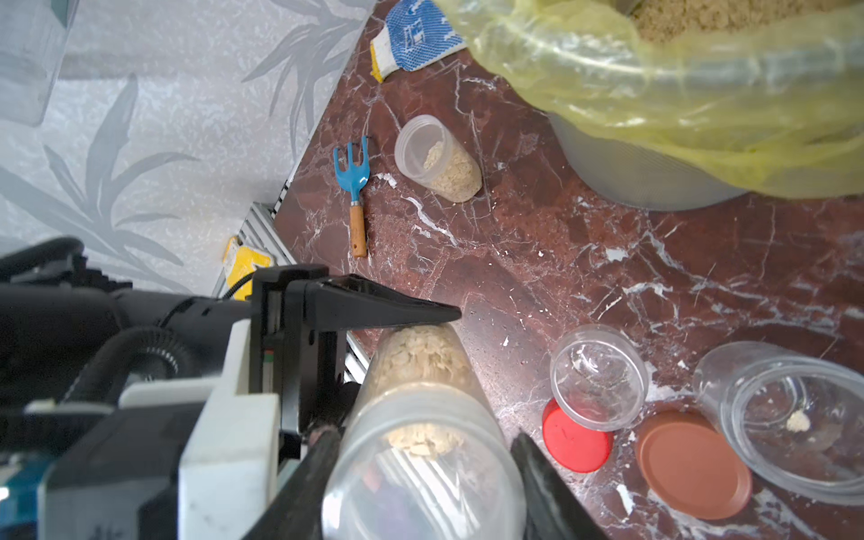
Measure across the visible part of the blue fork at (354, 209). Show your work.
Physical size ≈ 18.3 cm
Edges: (350, 142), (358, 256)
Size in pixels = √((358 − 350)² + (256 − 142)²) = 114 px
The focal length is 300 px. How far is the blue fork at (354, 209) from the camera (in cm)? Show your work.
Depth = focal length × physical size / size in pixels = 300 × 18.3 / 114 = 48.2 cm
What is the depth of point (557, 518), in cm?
6.4
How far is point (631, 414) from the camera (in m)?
0.225
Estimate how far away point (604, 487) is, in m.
0.334
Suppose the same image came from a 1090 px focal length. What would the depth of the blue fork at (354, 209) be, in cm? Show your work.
Depth = focal length × physical size / size in pixels = 1090 × 18.3 / 114 = 175.0 cm
